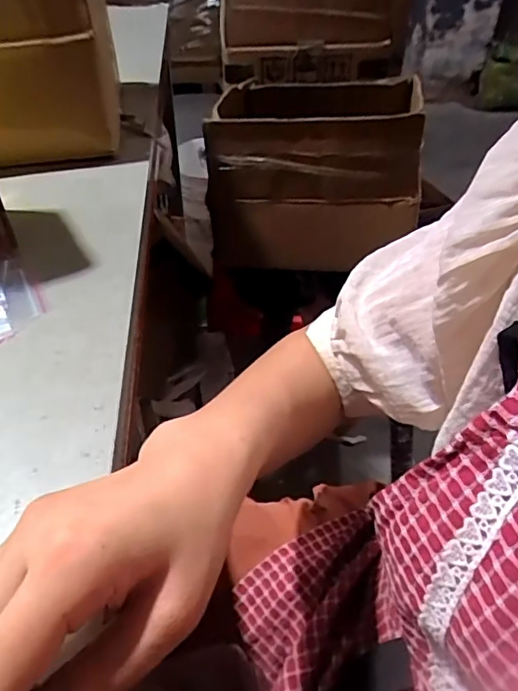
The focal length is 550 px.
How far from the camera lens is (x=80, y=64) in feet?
2.003

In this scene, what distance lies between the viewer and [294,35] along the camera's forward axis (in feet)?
2.960

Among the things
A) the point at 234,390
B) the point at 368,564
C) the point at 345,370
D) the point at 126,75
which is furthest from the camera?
the point at 126,75

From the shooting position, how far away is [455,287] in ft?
0.880

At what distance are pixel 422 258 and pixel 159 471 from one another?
7.87 inches

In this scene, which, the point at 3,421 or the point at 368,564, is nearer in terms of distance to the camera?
the point at 3,421

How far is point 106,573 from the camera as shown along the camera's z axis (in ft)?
0.605

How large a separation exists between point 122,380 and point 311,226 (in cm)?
53.4

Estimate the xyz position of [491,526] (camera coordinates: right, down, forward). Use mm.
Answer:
(102, 80, 241)

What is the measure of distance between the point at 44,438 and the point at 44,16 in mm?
466

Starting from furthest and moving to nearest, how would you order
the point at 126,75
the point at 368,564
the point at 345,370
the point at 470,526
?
1. the point at 126,75
2. the point at 368,564
3. the point at 345,370
4. the point at 470,526

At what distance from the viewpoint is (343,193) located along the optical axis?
30.81 inches

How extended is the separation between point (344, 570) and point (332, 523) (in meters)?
0.050

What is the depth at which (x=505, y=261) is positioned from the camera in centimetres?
25.6

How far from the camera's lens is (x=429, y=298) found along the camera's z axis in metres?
0.314

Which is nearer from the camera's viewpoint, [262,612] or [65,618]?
[65,618]

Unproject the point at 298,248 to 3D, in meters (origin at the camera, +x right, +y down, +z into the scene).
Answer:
(0.062, -0.152, 0.862)

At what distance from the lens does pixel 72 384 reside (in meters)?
0.368

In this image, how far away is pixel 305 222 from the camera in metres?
0.827

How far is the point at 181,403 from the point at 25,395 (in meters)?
0.878

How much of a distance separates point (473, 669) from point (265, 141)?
65.6 cm

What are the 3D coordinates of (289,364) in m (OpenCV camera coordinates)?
(0.021, 0.013, 0.381)

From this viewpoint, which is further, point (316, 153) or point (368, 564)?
point (316, 153)
